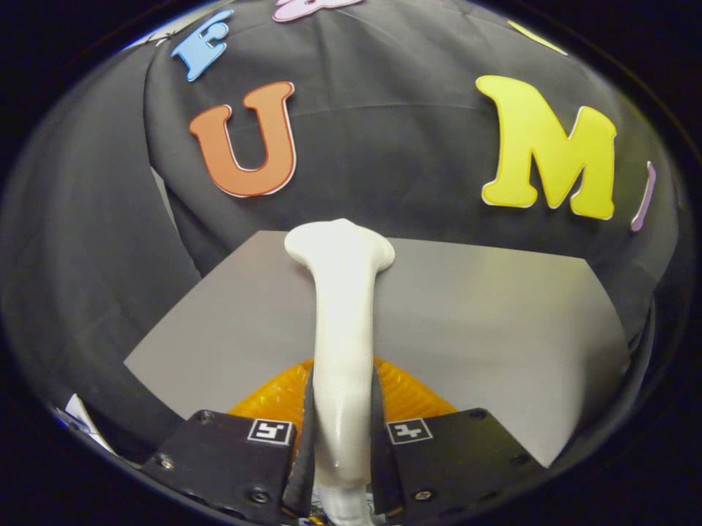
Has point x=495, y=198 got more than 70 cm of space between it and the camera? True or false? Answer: false
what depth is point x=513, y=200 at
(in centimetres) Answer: It's 34.7 cm away.
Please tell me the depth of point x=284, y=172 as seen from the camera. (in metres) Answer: Estimated at 0.438 m.
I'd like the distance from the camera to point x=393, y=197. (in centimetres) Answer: Close to 43.0 cm.
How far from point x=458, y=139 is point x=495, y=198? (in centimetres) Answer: Looks like 13.9 cm.
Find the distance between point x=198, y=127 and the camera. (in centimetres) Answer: About 37.9 cm.
